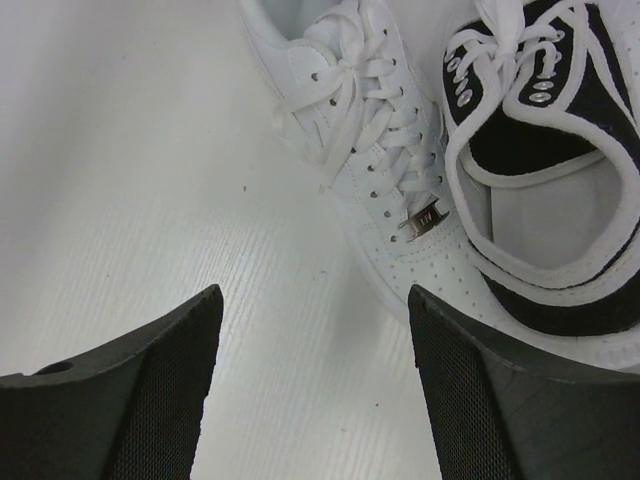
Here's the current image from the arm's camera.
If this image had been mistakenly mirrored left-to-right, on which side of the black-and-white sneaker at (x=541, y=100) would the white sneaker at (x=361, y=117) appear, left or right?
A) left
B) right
B
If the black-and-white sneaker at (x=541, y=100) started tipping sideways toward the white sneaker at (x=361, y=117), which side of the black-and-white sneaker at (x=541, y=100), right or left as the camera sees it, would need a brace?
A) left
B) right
A
